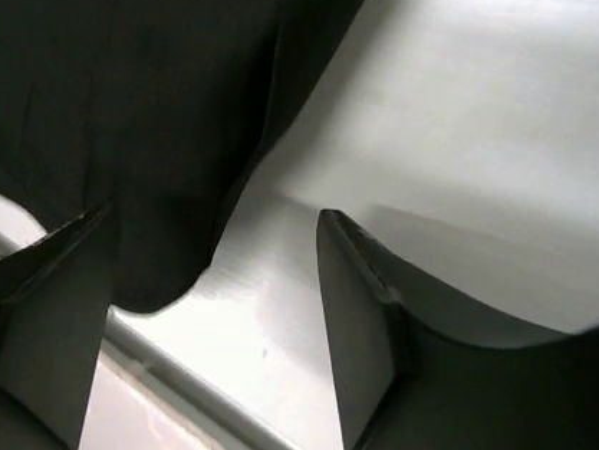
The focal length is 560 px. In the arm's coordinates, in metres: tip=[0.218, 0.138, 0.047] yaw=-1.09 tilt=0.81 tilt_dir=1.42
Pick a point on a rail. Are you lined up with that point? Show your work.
Rail: at (210, 396)
Where the gripper would land if lowered straight down: (298, 174)
Error right in the picture ≈ -0.047 m
Error up in the picture ≈ -0.137 m
Picture right, in the arm's axes = (cos(yaw), sin(yaw)) = (cos(-1.09), sin(-1.09)) = (0.462, -0.887)
Picture up, in the arm's axes = (-sin(yaw), cos(yaw)) = (0.887, 0.462)
Move = error right × picture right + error up × picture up = -0.047 × (0.462, -0.887) + (-0.137) × (0.887, 0.462) = (-0.143, -0.022) m
New position = tip + move = (0.218, 0.138) + (-0.143, -0.022) = (0.075, 0.116) m
Length of the move = √((-0.143)² + (-0.022)²) = 0.145 m
Lined up (within 0.02 m)? 0.145 ≥ 0.02, so no
